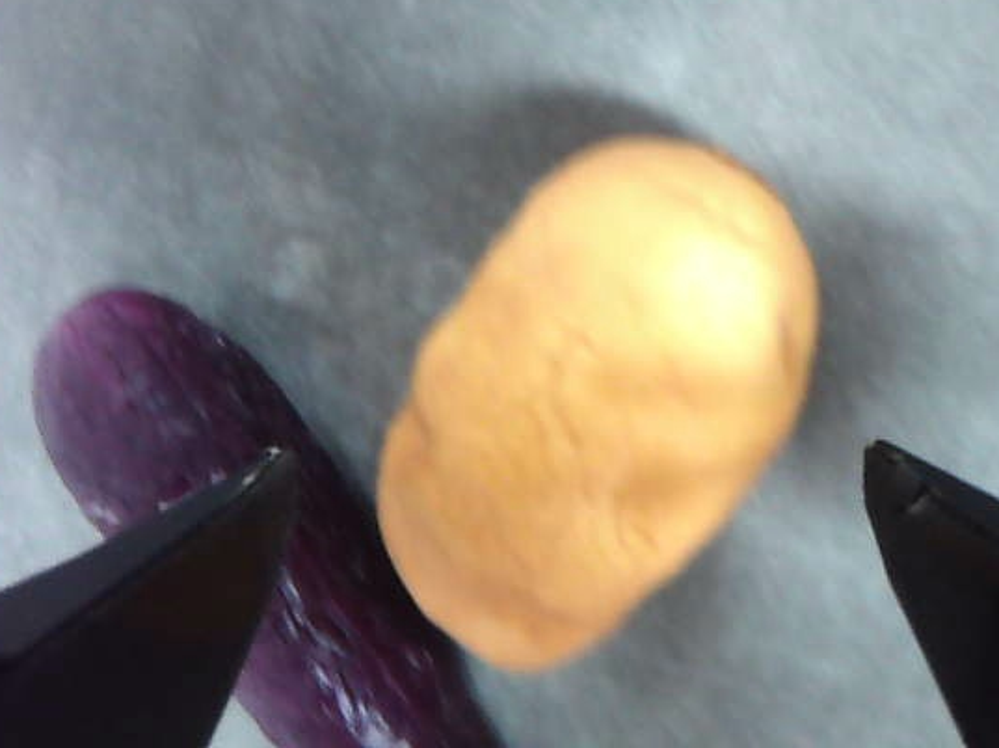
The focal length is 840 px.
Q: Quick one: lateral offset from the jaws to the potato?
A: 0.5 cm to the right
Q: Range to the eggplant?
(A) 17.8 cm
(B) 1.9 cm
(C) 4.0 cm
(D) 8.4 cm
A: A
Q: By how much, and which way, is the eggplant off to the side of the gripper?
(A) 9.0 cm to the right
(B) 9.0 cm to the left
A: B
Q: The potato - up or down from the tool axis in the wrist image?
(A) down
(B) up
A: B
